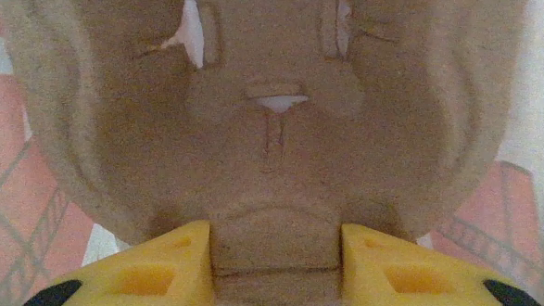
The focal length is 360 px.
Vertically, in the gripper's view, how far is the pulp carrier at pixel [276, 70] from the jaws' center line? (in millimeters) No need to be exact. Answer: Up: 31 mm.
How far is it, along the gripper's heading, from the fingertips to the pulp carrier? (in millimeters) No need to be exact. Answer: Roughly 43 mm.
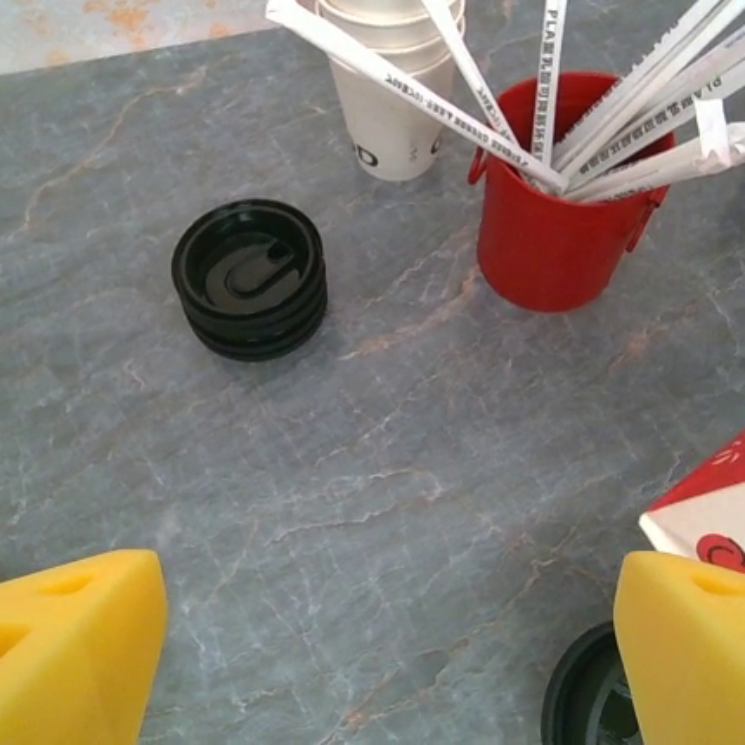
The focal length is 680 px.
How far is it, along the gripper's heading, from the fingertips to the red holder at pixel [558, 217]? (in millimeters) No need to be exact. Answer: Roughly 274 mm.
